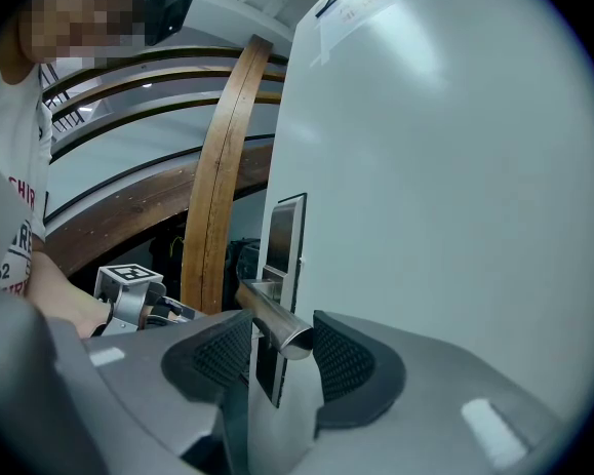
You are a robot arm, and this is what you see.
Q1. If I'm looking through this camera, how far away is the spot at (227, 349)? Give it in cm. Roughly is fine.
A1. 6

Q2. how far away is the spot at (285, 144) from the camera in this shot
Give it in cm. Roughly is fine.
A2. 26

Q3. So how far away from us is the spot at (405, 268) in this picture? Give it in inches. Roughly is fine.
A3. 4

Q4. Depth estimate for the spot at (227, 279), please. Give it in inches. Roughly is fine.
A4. 45

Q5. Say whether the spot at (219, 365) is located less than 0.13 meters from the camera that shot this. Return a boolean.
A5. true

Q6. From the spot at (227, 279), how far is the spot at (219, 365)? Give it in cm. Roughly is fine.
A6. 123

